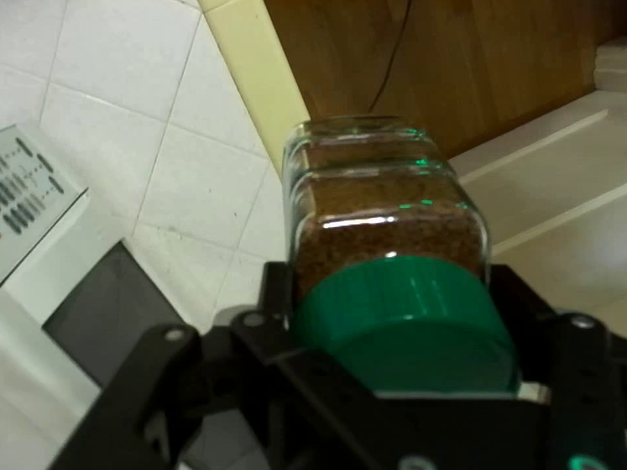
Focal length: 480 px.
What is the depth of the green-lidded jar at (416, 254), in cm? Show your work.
True size ≈ 6.2 cm
Endpoints: (290, 261), (488, 251)
Size in pixels = √((488 - 290)² + (261 - 251)²) = 198 px
Depth = focal length · true size / size in pixels = 480 · 6.2 / 198 = 15.0 cm
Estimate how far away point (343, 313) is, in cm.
13.4
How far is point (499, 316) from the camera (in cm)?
13.8
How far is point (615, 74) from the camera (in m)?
1.418
